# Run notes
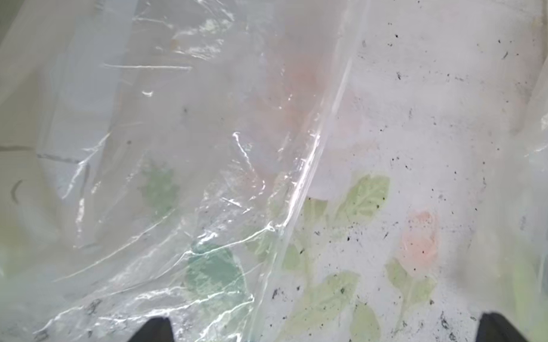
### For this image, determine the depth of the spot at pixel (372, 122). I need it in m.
Close to 0.299 metres.

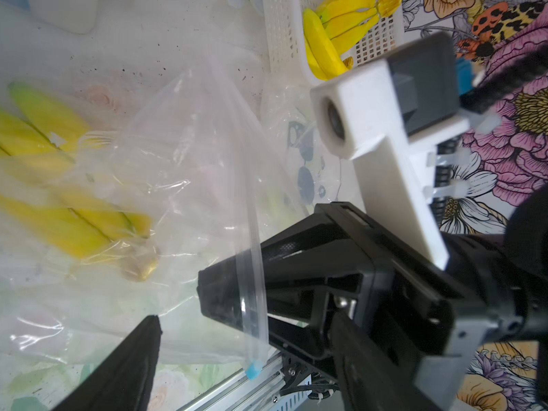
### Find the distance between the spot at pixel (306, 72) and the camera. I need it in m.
That's 0.325 metres.

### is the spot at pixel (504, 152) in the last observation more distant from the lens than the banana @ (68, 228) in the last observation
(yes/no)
Yes.

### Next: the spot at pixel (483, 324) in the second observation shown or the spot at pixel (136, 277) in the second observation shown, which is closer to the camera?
The closer one is the spot at pixel (483, 324) in the second observation shown.

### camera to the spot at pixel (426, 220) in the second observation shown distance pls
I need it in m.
Maybe 0.105 metres.

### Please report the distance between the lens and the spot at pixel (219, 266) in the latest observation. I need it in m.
Looks like 0.125 metres.

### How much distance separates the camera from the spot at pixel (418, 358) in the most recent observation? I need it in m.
Estimated at 0.099 metres.

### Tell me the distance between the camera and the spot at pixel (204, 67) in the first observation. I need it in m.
It's about 0.253 metres away.

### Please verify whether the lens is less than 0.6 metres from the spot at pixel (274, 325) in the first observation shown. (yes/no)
Yes.

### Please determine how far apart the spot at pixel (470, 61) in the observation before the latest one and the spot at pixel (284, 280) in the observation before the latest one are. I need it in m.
Approximately 0.238 metres.

